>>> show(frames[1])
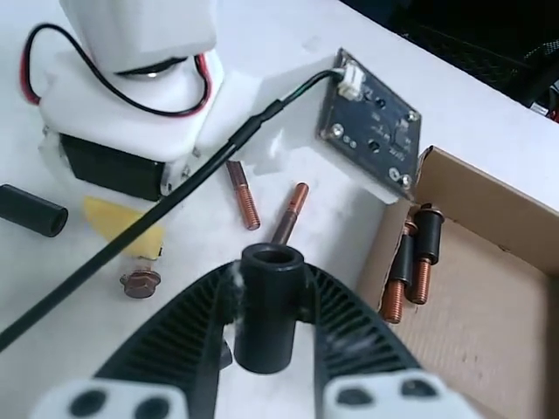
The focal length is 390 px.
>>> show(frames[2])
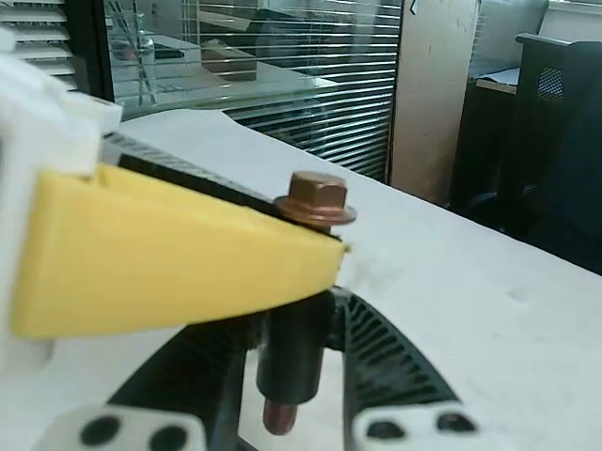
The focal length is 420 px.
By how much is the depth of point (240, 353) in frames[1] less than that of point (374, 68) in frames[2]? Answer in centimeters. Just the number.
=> 106.4
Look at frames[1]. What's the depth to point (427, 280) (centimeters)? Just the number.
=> 25.8
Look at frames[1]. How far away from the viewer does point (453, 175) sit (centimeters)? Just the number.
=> 27.5
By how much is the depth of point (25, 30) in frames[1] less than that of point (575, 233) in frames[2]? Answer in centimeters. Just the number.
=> 16.5
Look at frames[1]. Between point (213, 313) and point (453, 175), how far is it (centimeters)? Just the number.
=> 22.5
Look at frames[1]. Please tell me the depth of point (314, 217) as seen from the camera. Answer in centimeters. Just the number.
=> 27.4
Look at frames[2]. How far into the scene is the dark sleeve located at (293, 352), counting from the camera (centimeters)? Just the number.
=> 12.0
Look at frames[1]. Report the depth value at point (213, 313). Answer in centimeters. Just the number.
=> 10.3
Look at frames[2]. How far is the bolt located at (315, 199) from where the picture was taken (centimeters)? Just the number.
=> 10.4
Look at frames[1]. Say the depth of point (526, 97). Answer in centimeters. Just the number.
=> 64.4
